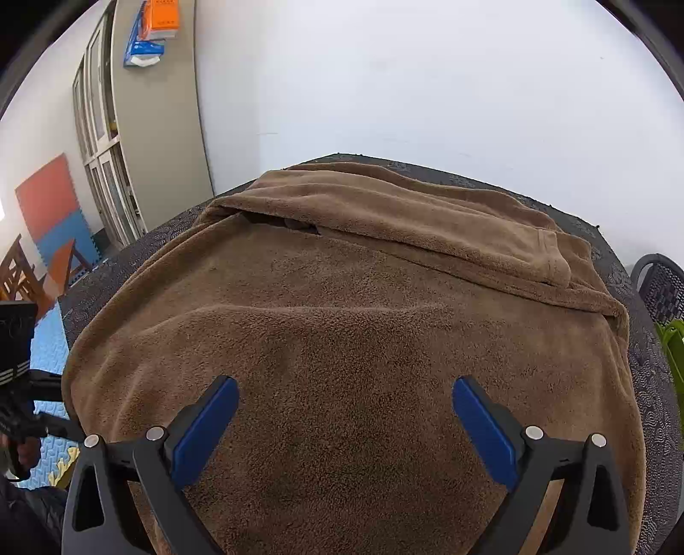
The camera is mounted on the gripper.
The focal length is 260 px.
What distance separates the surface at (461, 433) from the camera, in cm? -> Somewhere near 11.7 cm.
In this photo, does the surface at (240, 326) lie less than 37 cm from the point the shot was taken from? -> yes
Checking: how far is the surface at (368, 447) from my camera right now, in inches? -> Estimated at 4.5 in.
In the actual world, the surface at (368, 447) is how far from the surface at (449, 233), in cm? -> 19.8 cm or so.
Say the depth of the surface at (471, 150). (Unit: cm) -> Looks like 53.6 cm.
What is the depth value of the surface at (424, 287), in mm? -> 203 mm.
